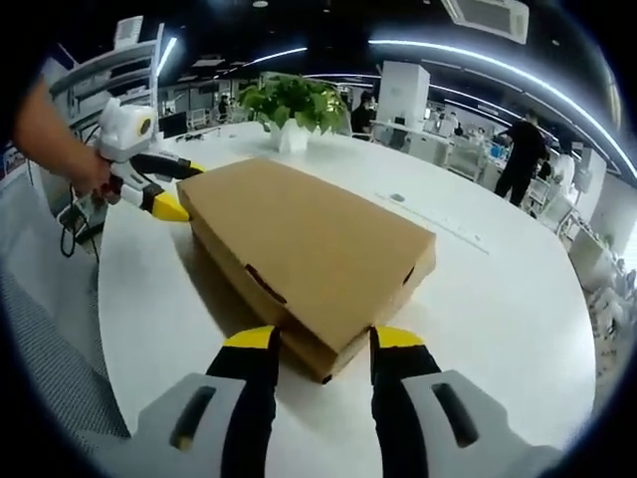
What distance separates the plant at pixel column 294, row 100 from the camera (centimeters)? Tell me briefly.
Approximately 56.6 centimeters.
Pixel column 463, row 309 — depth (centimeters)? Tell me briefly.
It's 21.6 centimeters away.
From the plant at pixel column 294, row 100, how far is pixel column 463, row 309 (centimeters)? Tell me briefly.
My estimate is 68.9 centimeters.
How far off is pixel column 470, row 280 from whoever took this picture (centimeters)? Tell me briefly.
Roughly 26.0 centimeters from the viewpoint.
